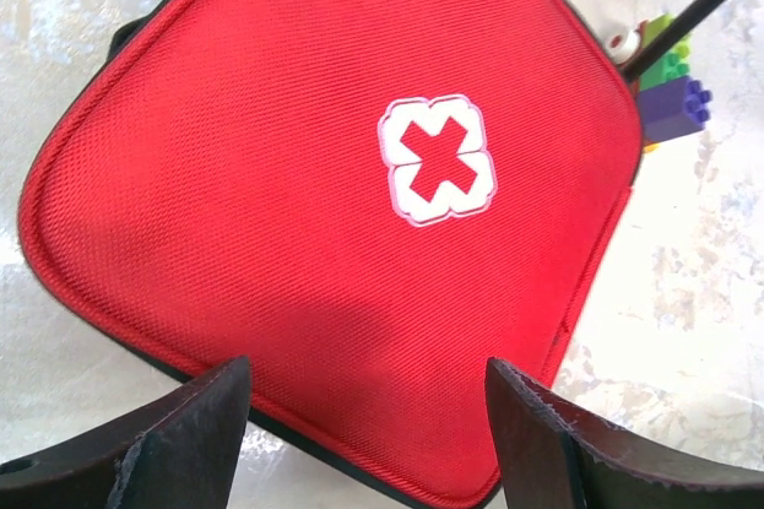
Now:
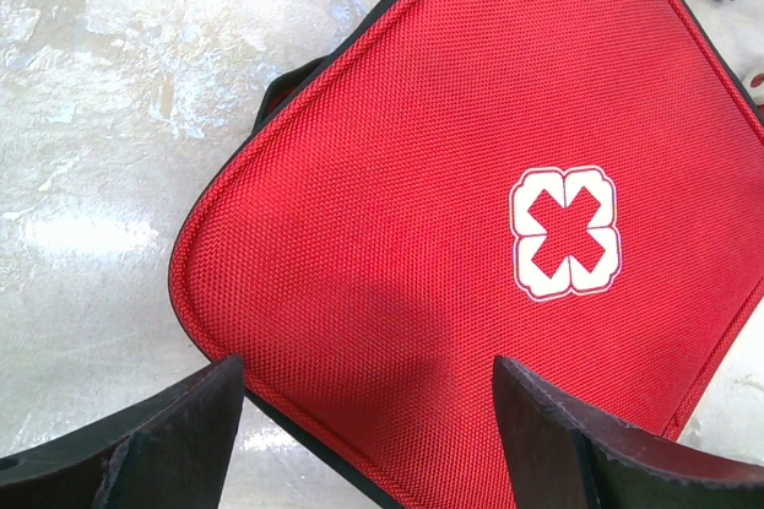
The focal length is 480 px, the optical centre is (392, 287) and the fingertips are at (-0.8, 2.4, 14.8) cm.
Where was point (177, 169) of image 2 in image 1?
[40, 96]
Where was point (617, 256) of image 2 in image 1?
[491, 178]
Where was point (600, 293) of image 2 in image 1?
[479, 214]
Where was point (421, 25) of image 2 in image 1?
out of view
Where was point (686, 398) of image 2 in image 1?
[570, 305]
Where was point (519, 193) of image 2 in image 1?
[387, 124]
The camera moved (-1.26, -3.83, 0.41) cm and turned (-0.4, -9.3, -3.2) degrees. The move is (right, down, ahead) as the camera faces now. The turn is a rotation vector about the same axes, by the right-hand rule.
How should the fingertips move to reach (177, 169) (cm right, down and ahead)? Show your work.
Same point in image 1: (40, 96)
Lens distortion: small
Without the rotation = (40, 96) rotated by (0.4, 9.3, 3.2) degrees = (157, 95)
Disparity in y = 95 − 169 = -74 px
Pixels from centre = 95 − 287 = -192 px
Depth = (focal length × move down − pixels from centre × move ahead) ÷ disparity = (480 × (-3.83) − (-192) × 0.41) ÷ (-74) = (-1838.4 − (-78.72)) ÷ (-74) = -1759.68 ÷ (-74) = 23.8 cm
Right of the camera = (x − centre x) × depth ÷ focal length = (177 − 392) × 23.8 ÷ 480 = -10.7 cm
Down from the camera = (y − centre y) × depth ÷ focal length = (169 − 287) × 23.8 ÷ 480 = -5.9 cm
From the fingertips = (right, down, depth) − fingertips = (-10.7, -5.9, 23.8) − (-0.8, 2.4, 14.8) = (-9.9, -8.3, 9.0) cm
Between the fingers? no
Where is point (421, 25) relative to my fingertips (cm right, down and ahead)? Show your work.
Same point in image 1: out of view, so can't triangulate
Depth by eye ≈ 17.2 cm
Right of the camera = (x − centre x) × depth ÷ focal length = (421 − 392) × 17.2 ÷ 480 = 1.0 cm
Down from the camera = (y − centre y) × depth ÷ focal length = (25 − 287) × 17.2 ÷ 480 = -9.4 cm
From the fingertips = (right, down, depth) − fingertips = (1.0, -9.4, 17.2) − (-0.8, 2.4, 14.8) = (1.8, -11.8, 2.4) cm
Between the fingers? no
